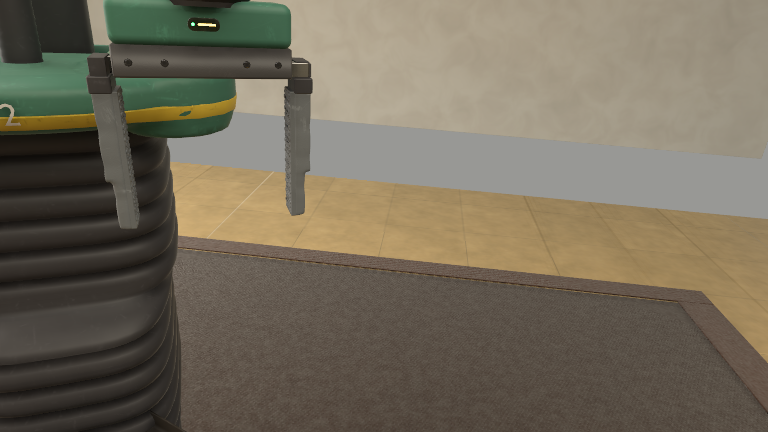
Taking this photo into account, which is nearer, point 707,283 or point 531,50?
point 707,283

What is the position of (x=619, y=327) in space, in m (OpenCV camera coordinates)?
(1.191, 0.564, 2.550)

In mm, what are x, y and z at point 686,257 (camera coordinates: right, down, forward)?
(2039, 280, 3400)

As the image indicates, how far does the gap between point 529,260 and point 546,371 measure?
110.0 cm

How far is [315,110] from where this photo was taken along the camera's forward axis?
6.468 metres

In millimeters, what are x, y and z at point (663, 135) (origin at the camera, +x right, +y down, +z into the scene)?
(3410, -982, 6153)

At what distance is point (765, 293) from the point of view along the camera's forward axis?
300.8cm

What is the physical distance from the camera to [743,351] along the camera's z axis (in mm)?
2414

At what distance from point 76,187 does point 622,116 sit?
6.441 meters

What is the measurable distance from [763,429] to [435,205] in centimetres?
245.8

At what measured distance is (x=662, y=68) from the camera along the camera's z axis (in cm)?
586.7

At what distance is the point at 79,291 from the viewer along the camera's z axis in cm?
77.9

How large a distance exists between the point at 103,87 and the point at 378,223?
3266mm

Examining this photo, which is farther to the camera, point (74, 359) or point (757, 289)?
point (757, 289)

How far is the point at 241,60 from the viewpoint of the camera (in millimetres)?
333

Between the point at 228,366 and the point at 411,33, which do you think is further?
the point at 411,33

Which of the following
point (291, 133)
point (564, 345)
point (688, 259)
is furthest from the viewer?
point (688, 259)

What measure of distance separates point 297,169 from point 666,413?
2176 mm

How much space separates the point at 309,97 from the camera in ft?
1.210

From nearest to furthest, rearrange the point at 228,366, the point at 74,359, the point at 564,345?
1. the point at 74,359
2. the point at 228,366
3. the point at 564,345

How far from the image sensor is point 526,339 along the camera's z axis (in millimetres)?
2404

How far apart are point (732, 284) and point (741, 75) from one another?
3941 mm

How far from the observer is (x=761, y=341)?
2541 mm
